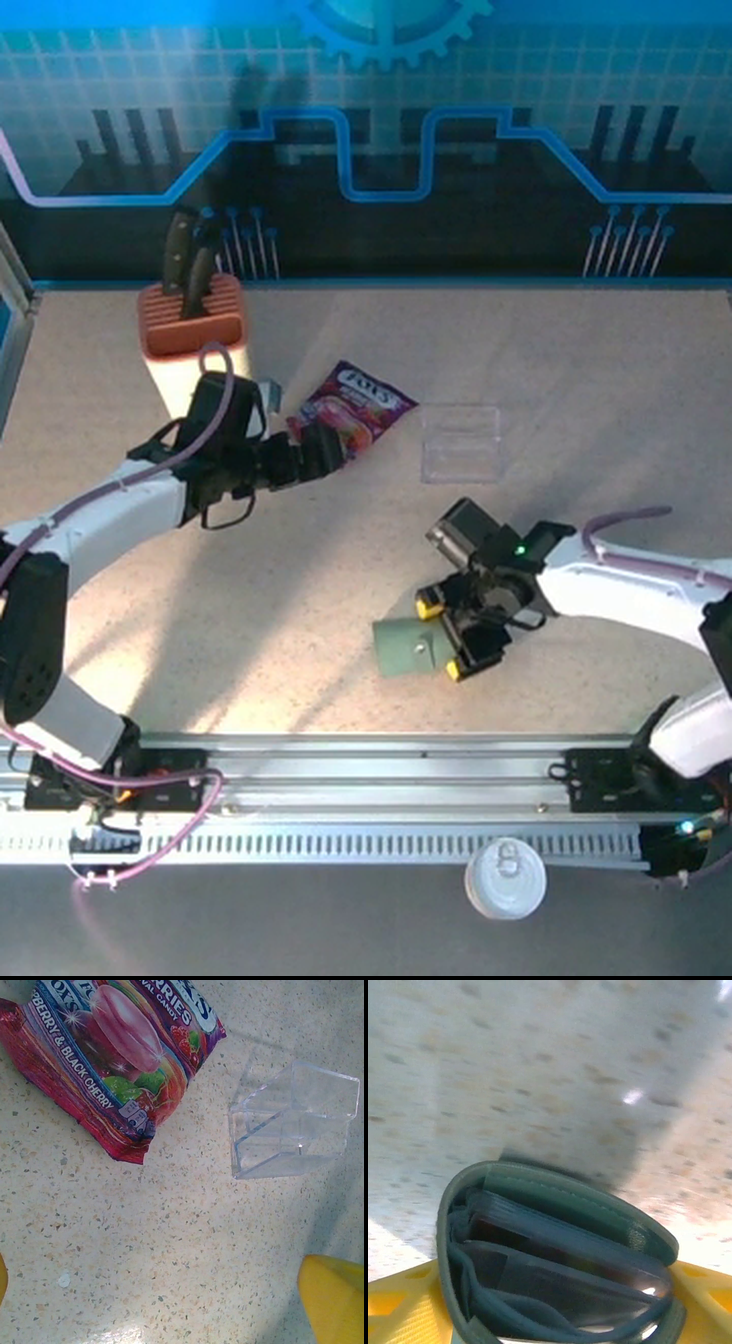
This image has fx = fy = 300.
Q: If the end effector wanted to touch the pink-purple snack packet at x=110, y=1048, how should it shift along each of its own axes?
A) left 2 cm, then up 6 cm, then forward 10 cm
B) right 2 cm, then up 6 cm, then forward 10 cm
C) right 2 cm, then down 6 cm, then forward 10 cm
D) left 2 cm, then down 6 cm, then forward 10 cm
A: A)
